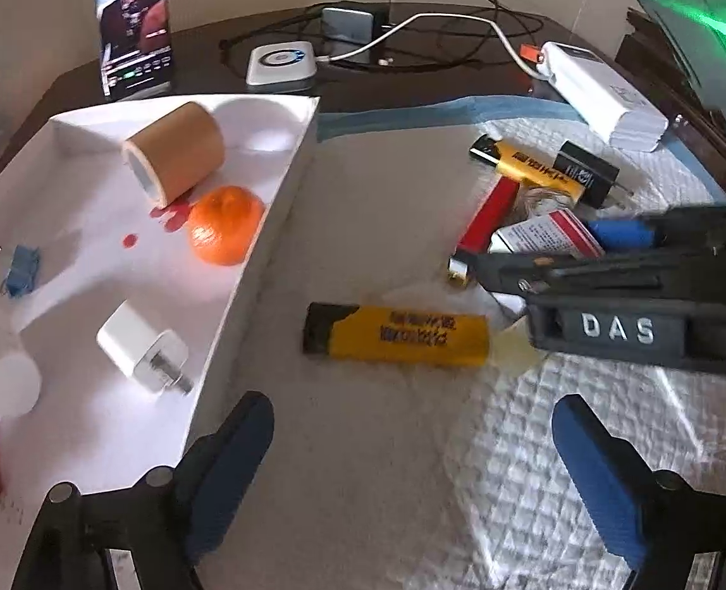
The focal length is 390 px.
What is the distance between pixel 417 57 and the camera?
13.59 inches

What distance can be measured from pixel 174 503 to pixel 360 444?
8.7cm

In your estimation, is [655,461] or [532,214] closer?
[655,461]

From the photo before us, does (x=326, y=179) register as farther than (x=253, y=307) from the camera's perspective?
Yes

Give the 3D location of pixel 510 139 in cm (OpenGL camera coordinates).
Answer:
(10.8, 11.8, -26.0)

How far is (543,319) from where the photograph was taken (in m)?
0.103

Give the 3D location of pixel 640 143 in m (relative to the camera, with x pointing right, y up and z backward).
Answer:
(0.244, 0.139, -0.265)

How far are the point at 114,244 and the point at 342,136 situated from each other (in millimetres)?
165

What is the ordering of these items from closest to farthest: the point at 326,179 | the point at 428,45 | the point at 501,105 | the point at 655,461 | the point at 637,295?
the point at 637,295, the point at 655,461, the point at 326,179, the point at 501,105, the point at 428,45

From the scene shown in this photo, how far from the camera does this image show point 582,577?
4.19 inches

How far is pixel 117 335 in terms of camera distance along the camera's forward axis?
0.136 metres

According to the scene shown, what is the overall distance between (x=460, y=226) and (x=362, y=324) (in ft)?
0.288

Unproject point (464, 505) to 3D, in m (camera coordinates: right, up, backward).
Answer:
(0.037, -0.081, -0.130)

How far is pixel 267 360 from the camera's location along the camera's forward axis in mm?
164

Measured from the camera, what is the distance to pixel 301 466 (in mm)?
139

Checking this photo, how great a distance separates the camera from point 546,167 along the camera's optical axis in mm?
223

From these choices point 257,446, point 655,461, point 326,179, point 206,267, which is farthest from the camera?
point 326,179

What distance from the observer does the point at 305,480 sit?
0.446 ft

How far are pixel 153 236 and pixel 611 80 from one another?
395mm

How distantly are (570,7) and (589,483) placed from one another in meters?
0.838

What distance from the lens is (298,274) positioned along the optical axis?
18.9 centimetres

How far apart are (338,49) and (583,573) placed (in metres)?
0.458

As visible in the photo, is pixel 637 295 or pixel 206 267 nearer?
pixel 637 295
